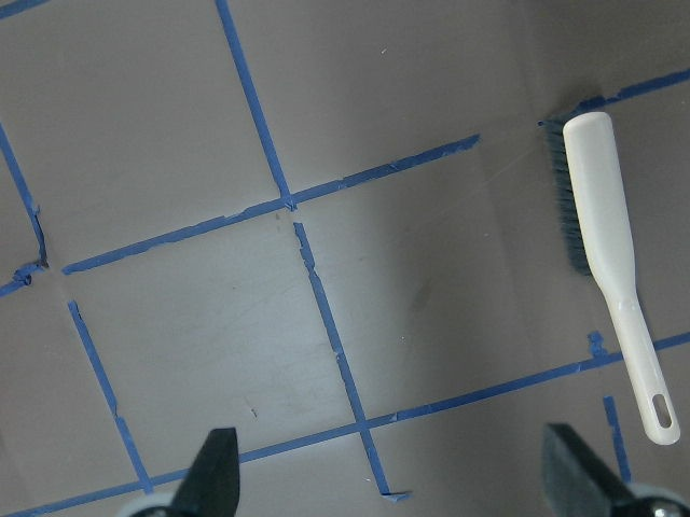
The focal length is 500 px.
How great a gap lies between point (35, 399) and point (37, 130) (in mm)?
272

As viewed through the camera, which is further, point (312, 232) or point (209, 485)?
point (312, 232)

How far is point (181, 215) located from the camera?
0.47 m

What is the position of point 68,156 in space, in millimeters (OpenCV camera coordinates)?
(-263, -98, 469)

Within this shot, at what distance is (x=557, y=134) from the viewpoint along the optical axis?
1.471 feet

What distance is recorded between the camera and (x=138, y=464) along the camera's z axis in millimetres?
525

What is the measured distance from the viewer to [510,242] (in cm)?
46.7

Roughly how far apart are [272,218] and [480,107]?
0.704ft

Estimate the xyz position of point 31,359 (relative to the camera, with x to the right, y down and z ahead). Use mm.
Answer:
(-322, 101, 508)

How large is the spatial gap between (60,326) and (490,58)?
48.3 cm

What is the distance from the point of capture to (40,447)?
0.53m

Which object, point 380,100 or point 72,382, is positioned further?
point 72,382

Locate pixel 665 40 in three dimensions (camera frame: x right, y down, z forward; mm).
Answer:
(275, -191, 431)

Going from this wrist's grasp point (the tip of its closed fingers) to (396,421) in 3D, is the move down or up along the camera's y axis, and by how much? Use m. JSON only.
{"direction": "down", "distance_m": 0.105}

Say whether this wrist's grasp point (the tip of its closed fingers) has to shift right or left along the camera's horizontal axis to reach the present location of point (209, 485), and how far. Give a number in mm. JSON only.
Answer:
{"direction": "left", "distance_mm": 45}

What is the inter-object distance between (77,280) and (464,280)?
1.237 ft

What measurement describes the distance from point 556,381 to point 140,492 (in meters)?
0.45

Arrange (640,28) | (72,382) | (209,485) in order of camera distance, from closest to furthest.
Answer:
(209,485)
(640,28)
(72,382)

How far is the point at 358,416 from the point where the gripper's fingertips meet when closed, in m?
0.36

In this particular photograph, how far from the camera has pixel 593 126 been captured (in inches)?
15.51

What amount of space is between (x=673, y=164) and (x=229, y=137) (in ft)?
1.32

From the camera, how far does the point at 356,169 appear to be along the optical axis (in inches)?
18.16

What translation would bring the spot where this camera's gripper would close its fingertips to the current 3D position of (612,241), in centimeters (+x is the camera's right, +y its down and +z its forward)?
(20.3, -7.3, 24.6)

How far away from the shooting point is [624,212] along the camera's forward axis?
408 mm

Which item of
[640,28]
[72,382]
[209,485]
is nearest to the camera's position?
[209,485]

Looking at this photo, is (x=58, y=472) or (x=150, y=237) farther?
(x=58, y=472)

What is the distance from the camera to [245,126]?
0.46 m
